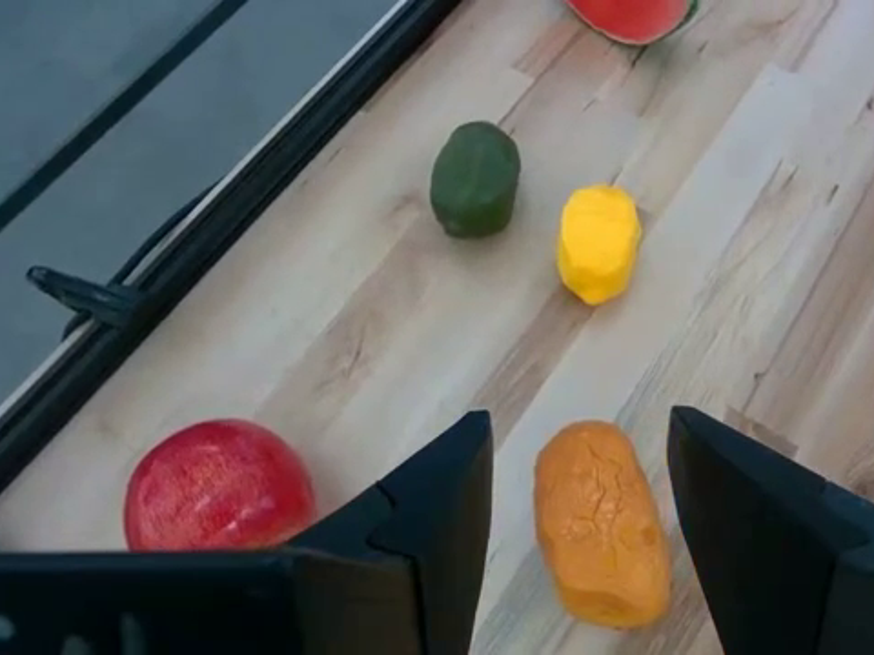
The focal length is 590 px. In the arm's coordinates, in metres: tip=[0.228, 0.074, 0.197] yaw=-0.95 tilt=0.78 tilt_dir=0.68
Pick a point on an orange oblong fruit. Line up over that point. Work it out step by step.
Orange oblong fruit: at (601, 524)
Where the gripper would land: (572, 531)
Gap right in the picture ≈ 0.013 m
Gap up in the picture ≈ 0.002 m
Picture right, in the arm's axes = (cos(yaw), sin(yaw)) = (cos(-0.95), sin(-0.95)) = (0.582, -0.813)
Picture up, in the arm's axes = (-sin(yaw), cos(yaw)) = (0.813, 0.582)
Move = gap right × picture right + gap up × picture up = 0.013 × (0.582, -0.813) + 0.002 × (0.813, 0.582) = (0.009, -0.009) m
Target = tip + move = (0.228, 0.074) + (0.009, -0.009) = (0.237, 0.065) m
Length of the move = √(0.009² + (-0.009)²) = 0.013 m
Lined up before the move (within 0.02 m)? 0.013 < 0.02, so yes
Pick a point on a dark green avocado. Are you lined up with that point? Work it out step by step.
Dark green avocado: at (476, 177)
Where the gripper would land: (572, 531)
Gap right in the picture ≈ -0.048 m
Gap up in the picture ≈ 0.196 m
Picture right, in the arm's axes = (cos(yaw), sin(yaw)) = (cos(-0.95), sin(-0.95)) = (0.582, -0.813)
Picture up, in the arm's axes = (-sin(yaw), cos(yaw)) = (0.813, 0.582)
Move = gap right × picture right + gap up × picture up = -0.048 × (0.582, -0.813) + 0.196 × (0.813, 0.582) = (0.131, 0.153) m
Target = tip + move = (0.228, 0.074) + (0.131, 0.153) = (0.359, 0.227) m
Length of the move = √(0.131² + 0.153²) = 0.201 m
Lined up (within 0.02 m)? 0.201 ≥ 0.02, so no
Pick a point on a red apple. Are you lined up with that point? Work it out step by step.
Red apple: at (219, 490)
Where the gripper would land: (572, 531)
Gap right in the picture ≈ -0.155 m
Gap up in the picture ≈ 0.016 m
Picture right, in the arm's axes = (cos(yaw), sin(yaw)) = (cos(-0.95), sin(-0.95)) = (0.582, -0.813)
Picture up, in the arm's axes = (-sin(yaw), cos(yaw)) = (0.813, 0.582)
Move = gap right × picture right + gap up × picture up = -0.155 × (0.582, -0.813) + 0.016 × (0.813, 0.582) = (-0.077, 0.135) m
Target = tip + move = (0.228, 0.074) + (-0.077, 0.135) = (0.151, 0.209) m
Length of the move = √((-0.077)² + 0.135²) = 0.155 m
Lined up (within 0.02 m)? 0.155 ≥ 0.02, so no
